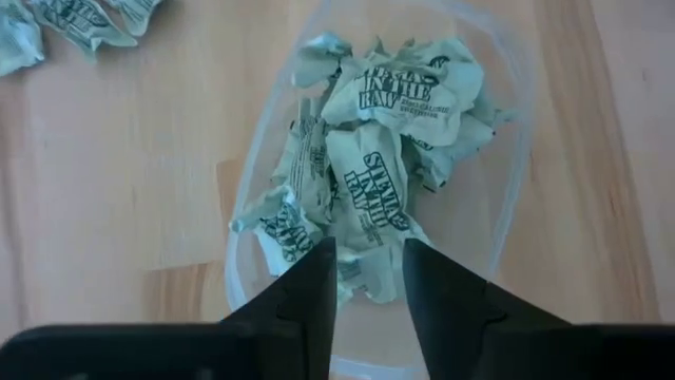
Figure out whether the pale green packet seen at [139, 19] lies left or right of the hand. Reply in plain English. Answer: To center on the pale green packet seen at [139, 19], the arm must translate left.
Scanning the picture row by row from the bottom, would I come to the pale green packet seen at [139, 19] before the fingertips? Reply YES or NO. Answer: NO.
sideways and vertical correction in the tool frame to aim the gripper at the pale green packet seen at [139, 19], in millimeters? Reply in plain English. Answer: To center the pale green packet seen at [139, 19] on the tool axis, the gripper moves 110 mm to the left and 79 mm up.
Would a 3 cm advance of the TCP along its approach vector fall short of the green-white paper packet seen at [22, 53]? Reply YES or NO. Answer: YES
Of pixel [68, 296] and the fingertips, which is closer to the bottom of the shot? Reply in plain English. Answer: Pixel [68, 296] is nearer the bottom of the shot than the fingertips.
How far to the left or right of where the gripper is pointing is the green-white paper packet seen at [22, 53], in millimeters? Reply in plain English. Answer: In the left-right direction, the green-white paper packet seen at [22, 53] is displaced from the claw by 165 mm to the left.
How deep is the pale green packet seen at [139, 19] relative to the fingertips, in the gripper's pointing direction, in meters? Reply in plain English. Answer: Moving straight along its axis, the tool tip reaches the level of the pale green packet seen at [139, 19] after 0.089 m.
